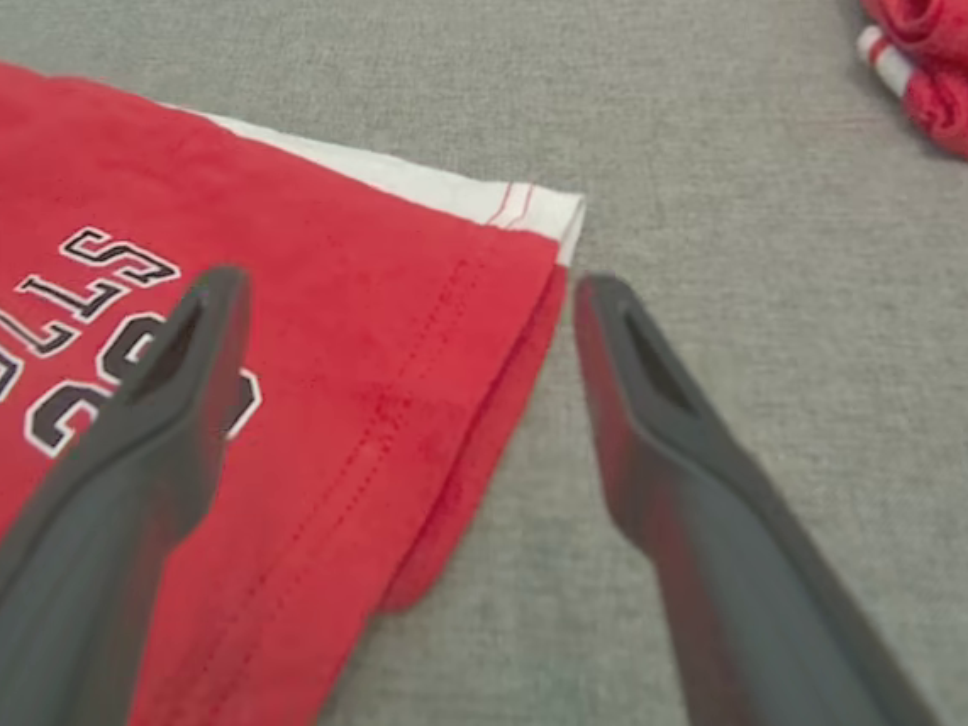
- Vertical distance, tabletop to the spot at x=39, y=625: 8.0 cm
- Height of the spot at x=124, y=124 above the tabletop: 1.8 cm
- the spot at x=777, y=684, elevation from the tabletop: 7.5 cm
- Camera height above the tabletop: 14.4 cm
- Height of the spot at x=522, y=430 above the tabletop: 0.0 cm
